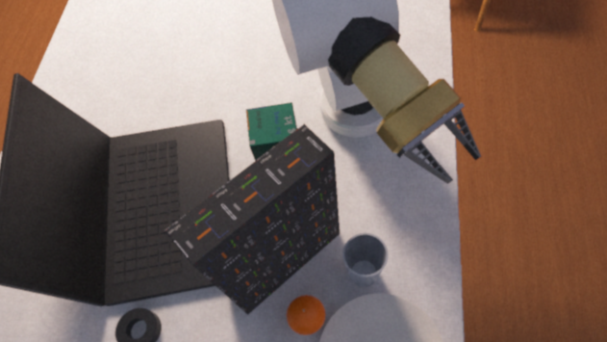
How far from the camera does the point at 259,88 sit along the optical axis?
3.155 feet

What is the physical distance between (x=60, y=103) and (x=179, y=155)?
8.13 inches

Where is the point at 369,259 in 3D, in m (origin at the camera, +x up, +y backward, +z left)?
(-0.149, -0.750, -0.113)

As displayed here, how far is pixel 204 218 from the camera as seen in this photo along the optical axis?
0.52 metres

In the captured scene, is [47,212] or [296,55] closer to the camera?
[296,55]

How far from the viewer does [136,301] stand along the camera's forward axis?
0.77 m

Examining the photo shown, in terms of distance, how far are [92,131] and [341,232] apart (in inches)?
19.26

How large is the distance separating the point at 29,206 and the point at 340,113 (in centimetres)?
52.0

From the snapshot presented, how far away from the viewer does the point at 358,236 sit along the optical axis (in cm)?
68.1

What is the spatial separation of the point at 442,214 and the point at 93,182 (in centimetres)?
61.6

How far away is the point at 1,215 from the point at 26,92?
8.37 inches

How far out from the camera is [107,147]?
903 mm

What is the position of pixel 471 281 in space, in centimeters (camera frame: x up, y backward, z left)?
(-39.1, -153.9, -59.6)

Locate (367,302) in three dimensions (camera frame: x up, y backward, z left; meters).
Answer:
(-0.211, -0.715, -0.105)

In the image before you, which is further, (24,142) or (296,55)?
(24,142)

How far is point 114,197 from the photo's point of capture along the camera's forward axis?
858 millimetres

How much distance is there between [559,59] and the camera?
1958mm

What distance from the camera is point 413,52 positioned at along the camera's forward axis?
3.184 feet

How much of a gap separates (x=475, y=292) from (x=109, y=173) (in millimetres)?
1225

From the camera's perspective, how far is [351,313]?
712 millimetres
